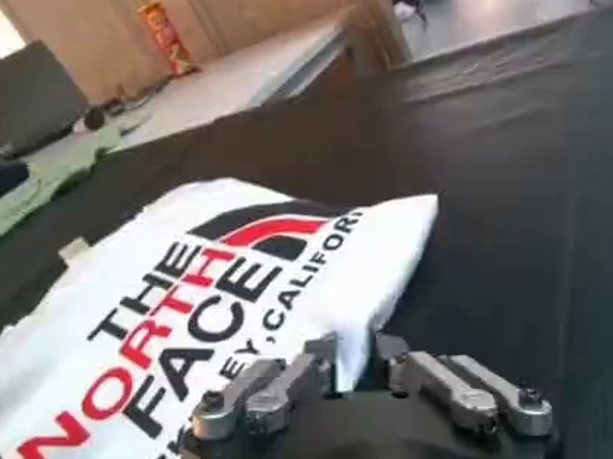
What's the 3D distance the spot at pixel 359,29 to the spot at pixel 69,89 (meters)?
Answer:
0.89 m
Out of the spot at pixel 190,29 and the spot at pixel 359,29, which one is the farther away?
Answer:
the spot at pixel 190,29
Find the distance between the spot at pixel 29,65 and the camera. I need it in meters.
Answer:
1.44 m
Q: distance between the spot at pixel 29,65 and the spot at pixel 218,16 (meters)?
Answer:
0.57 m
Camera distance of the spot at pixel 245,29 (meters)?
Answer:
1.46 m
